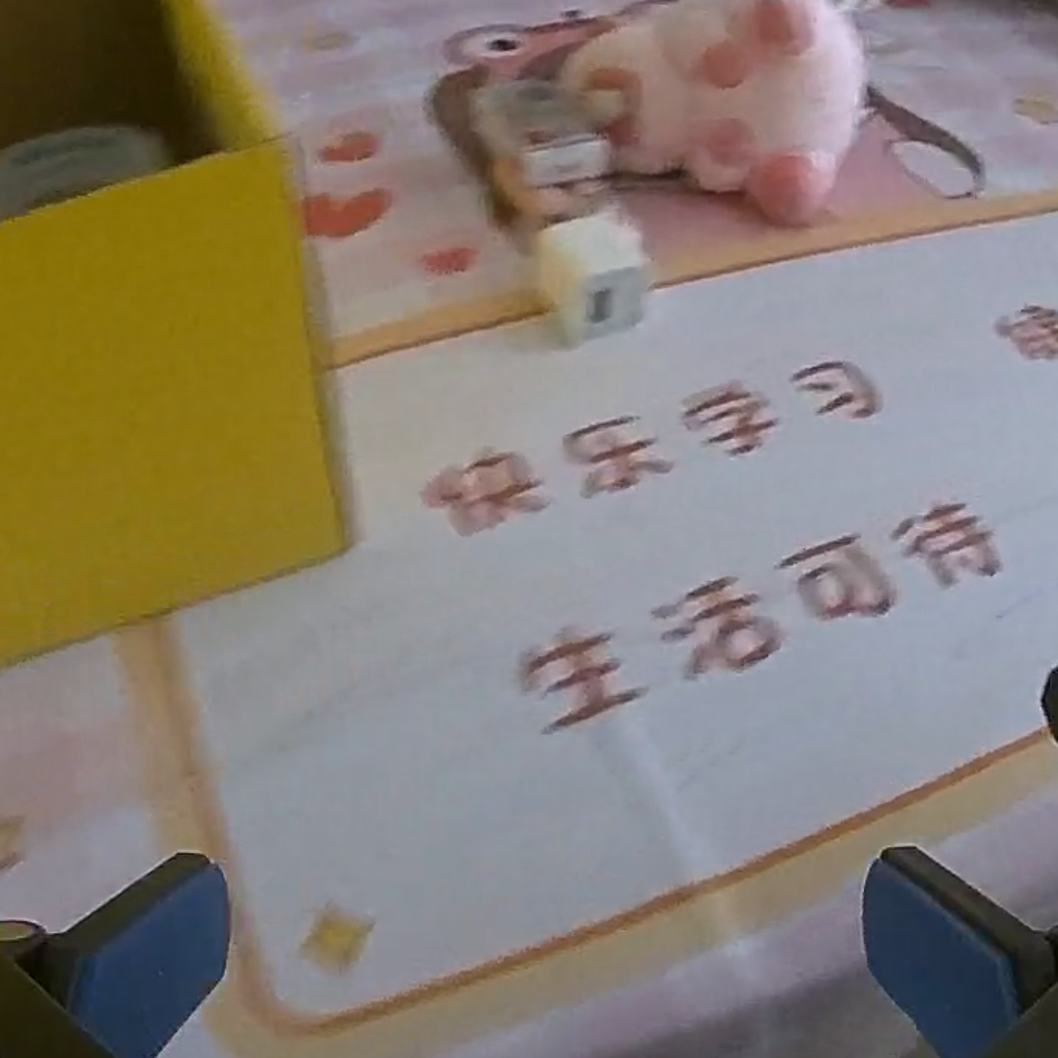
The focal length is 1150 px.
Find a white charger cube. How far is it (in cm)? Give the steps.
Position in the image: (592, 279)
Edge pixels: (574, 219), (612, 333)
Size in the image = √((612 - 574)² + (333 - 219)²) = 120 px
Physical size ≈ 3.7 cm
Depth = focal length · physical size / size in the image = 1150 · 3.7 / 120 = 35.5 cm
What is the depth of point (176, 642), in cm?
27.3
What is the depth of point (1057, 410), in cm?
33.5
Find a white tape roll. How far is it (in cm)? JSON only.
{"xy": [54, 167], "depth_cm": 34.9}
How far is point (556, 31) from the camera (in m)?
0.500
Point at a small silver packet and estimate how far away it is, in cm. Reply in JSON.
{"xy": [538, 137], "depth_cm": 37.3}
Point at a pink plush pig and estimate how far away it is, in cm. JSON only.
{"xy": [733, 88], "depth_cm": 36.6}
